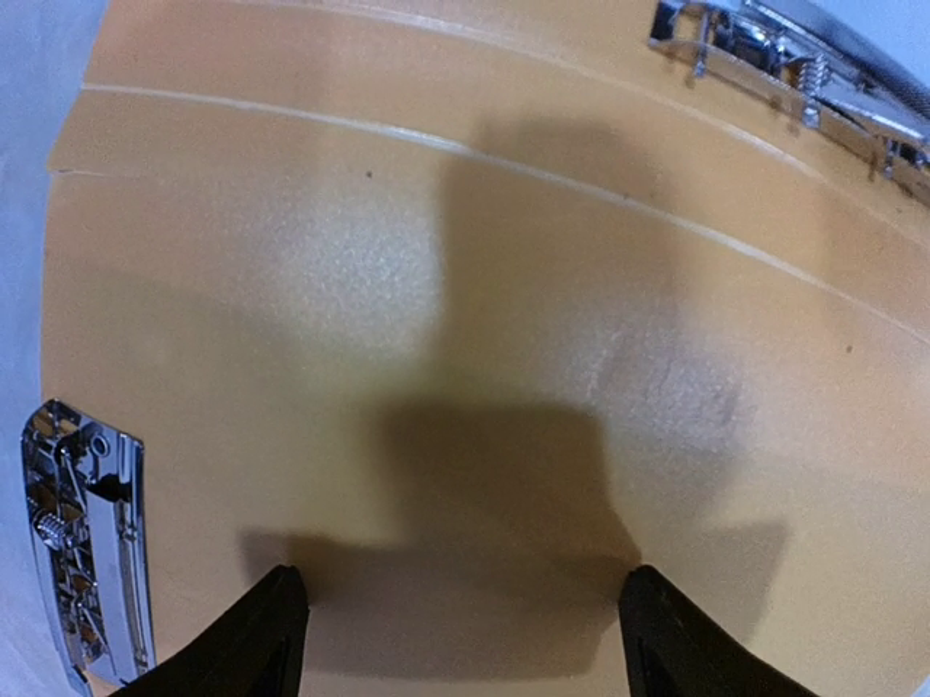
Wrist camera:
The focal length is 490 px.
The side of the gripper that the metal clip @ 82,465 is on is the left.
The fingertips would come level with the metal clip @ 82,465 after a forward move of 0.5 centimetres.
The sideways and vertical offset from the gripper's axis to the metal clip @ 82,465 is 8.7 centimetres left and 2.4 centimetres up.
